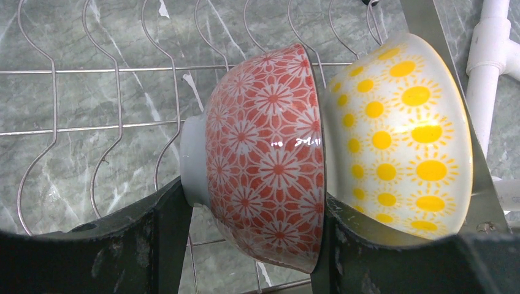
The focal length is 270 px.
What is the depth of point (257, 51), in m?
0.262
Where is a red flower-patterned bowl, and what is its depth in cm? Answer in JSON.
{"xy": [270, 154], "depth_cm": 9.0}
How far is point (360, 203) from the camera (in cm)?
13.2
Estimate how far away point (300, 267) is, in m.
0.108
